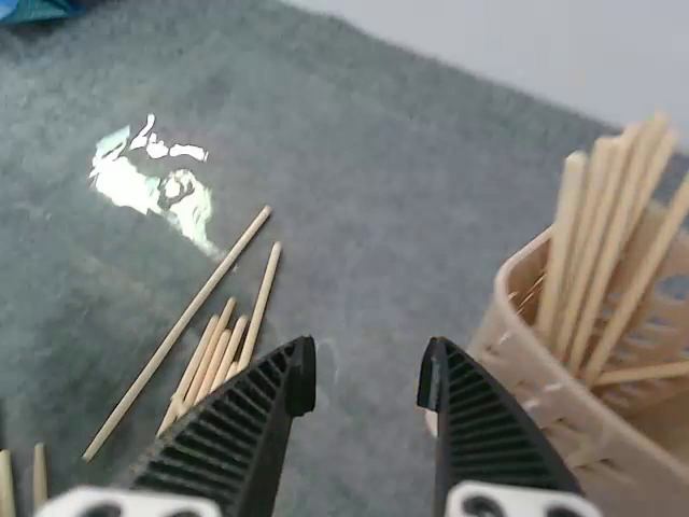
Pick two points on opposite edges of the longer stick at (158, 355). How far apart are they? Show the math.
Real span ≈ 18.5 cm
Endpoints: (84, 459), (267, 206)
Span in the image = √((267 − 84)² + (459 − 206)²) = 312 px
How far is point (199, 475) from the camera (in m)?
0.081
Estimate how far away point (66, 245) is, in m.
0.324
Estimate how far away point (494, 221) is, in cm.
34.7
